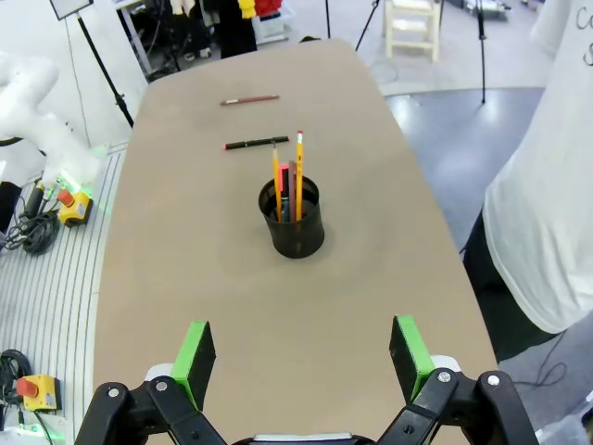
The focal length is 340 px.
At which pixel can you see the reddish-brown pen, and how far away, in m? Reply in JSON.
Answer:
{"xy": [250, 99], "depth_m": 0.733}

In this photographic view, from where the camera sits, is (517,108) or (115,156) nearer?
(115,156)

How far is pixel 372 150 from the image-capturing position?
0.60m

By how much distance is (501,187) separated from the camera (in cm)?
53.2

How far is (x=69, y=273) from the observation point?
0.71 metres

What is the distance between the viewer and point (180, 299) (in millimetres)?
494

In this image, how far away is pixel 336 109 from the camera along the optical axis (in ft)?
2.22

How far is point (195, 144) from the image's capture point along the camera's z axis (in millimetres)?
682

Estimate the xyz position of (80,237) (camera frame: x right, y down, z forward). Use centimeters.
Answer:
(-57.6, 1.7, 76.5)

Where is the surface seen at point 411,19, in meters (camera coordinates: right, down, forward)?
(1.041, -1.921, 2.492)

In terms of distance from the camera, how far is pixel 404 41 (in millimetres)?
2319

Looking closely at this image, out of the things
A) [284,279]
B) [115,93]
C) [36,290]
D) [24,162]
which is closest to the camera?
[284,279]

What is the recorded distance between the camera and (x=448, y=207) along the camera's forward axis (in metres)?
1.60

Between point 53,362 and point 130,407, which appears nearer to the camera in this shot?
point 130,407

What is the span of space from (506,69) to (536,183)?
8.564 feet

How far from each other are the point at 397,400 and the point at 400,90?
2216 mm

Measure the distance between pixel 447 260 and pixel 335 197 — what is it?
210 millimetres

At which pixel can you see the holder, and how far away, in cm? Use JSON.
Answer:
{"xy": [296, 226], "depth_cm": 44.0}

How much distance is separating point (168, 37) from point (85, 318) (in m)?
3.01

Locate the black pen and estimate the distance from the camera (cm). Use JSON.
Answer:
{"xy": [256, 142], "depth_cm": 64.5}
